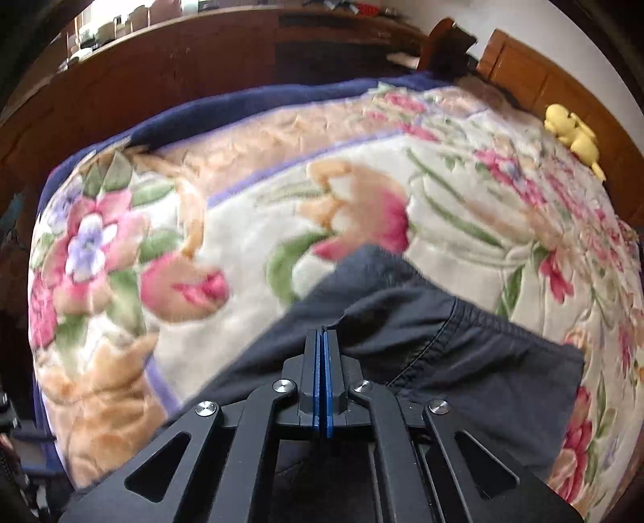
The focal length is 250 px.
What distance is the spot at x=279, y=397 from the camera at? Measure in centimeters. 7.3
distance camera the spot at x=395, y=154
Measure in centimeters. 28.8
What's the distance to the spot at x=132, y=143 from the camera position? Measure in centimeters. 21.6
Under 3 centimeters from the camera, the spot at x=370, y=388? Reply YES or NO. NO
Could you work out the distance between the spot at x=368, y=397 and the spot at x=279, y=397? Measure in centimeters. 2.9
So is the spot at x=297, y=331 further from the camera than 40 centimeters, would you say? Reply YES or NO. NO
